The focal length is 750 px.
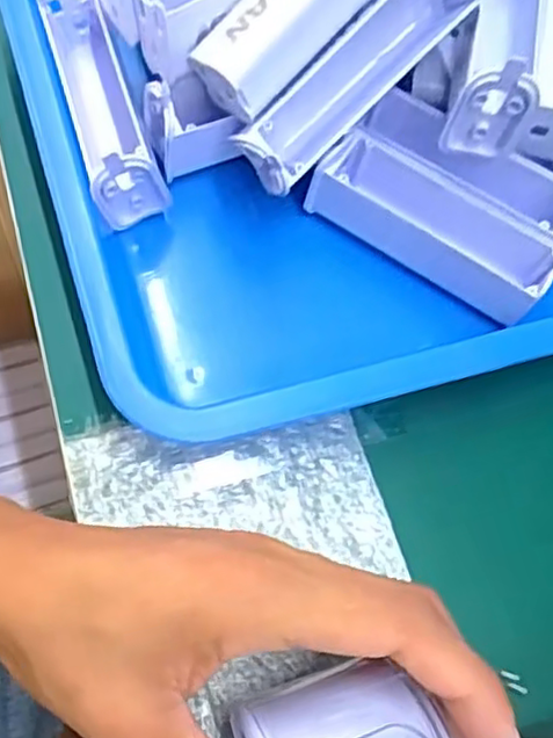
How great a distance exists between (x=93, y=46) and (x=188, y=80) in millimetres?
74

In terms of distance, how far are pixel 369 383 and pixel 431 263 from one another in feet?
0.234

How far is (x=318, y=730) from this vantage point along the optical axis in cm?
21.8

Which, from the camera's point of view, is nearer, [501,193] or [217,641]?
[217,641]

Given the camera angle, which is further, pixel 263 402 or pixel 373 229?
pixel 373 229

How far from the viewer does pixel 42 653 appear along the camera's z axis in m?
0.198

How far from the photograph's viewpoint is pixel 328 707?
224 millimetres

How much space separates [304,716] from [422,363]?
13.7 cm

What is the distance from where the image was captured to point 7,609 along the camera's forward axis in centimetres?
20.2

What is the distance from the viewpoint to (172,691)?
199 millimetres

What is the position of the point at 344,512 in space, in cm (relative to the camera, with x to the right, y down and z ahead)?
(2.6, 5.7, 29.5)

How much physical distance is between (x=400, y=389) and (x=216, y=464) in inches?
2.95

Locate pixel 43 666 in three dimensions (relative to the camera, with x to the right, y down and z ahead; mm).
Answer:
(-67, 85, 197)

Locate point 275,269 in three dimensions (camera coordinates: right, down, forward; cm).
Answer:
(-0.2, -4.2, 35.1)

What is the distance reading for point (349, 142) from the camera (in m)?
0.324

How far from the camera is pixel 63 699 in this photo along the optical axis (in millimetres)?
197

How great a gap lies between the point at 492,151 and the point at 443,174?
19mm

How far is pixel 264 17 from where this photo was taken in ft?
1.000

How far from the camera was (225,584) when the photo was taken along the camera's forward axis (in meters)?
0.197

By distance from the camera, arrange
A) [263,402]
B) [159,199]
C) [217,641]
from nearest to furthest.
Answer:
[217,641]
[263,402]
[159,199]

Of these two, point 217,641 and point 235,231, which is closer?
point 217,641

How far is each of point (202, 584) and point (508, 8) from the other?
308mm

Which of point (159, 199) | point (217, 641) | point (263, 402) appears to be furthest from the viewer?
point (159, 199)
